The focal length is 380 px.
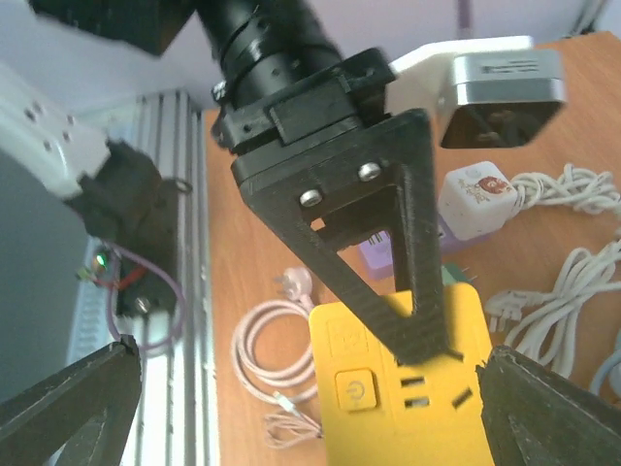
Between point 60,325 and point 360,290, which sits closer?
point 360,290

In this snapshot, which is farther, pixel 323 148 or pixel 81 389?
pixel 323 148

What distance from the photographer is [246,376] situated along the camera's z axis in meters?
0.39

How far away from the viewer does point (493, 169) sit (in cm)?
39.4

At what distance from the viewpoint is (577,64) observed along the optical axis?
60.3 centimetres

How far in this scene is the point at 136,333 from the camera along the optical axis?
42.9cm

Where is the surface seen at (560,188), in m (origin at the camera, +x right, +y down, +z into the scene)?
(0.290, -0.048, 0.434)

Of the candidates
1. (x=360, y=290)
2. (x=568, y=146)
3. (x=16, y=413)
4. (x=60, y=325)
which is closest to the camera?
(x=16, y=413)

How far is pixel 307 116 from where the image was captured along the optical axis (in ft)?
0.42

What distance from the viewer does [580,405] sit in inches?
2.39

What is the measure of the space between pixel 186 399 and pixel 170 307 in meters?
0.10

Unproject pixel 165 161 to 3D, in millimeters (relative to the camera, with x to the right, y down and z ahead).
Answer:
(-214, -103, 573)

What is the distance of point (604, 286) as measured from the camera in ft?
1.20

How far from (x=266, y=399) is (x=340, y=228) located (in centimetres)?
24.5

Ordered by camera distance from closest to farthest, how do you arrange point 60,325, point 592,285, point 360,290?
point 360,290 < point 592,285 < point 60,325

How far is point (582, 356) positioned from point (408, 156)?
0.37 metres

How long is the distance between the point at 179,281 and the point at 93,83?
1.325 feet

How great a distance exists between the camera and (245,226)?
1.639 ft

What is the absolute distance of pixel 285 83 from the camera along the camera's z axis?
6.27 inches

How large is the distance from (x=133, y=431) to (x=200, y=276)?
0.18 m

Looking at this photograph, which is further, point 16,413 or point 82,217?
point 82,217

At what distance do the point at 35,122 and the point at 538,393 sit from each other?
392mm

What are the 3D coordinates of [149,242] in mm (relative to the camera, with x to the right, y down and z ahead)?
(-187, 14, 450)
